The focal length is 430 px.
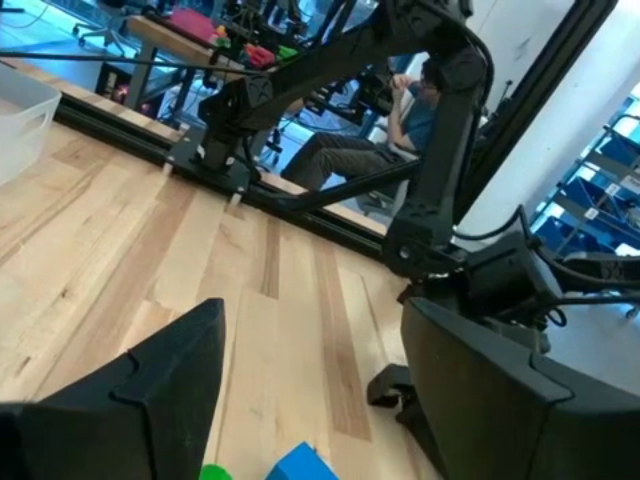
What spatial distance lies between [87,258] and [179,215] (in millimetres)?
158

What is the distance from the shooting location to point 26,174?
1.437 ft

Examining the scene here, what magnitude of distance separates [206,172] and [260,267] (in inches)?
7.45

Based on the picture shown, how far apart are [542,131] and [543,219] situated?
2.905 ft

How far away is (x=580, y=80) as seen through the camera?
11.492 feet

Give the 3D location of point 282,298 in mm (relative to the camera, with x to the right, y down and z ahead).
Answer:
(-44, 65, 483)

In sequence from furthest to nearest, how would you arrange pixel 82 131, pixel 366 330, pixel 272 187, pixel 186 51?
pixel 186 51, pixel 272 187, pixel 82 131, pixel 366 330

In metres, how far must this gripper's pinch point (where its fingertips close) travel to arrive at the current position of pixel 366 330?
0.42

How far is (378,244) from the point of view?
723 mm

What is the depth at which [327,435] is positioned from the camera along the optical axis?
348 mm

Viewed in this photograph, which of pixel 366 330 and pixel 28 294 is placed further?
pixel 366 330

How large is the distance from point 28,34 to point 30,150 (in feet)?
12.25

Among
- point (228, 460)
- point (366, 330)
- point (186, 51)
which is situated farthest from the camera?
point (186, 51)

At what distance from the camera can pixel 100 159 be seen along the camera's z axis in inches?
21.47

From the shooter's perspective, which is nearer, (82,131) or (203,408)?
(203,408)

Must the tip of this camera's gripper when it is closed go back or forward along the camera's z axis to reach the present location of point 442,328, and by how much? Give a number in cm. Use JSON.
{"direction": "back", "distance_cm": 2.1}

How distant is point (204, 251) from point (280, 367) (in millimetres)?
171

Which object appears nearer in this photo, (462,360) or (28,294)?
(462,360)

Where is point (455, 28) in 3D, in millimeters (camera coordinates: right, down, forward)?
(128, -201, 424)

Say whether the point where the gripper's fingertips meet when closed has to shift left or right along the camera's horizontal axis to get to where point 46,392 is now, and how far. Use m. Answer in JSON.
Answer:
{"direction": "left", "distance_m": 0.174}

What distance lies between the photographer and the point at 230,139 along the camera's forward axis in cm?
60.9

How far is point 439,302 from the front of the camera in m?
0.44

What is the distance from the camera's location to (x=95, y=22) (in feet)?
12.23

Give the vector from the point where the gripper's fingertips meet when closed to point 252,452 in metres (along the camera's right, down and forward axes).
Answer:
(-0.048, 0.130, 0.189)

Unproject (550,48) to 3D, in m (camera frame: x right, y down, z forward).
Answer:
(0.297, -0.248, 0.587)

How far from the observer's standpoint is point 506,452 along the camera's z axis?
70 mm

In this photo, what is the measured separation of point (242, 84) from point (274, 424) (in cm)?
42.4
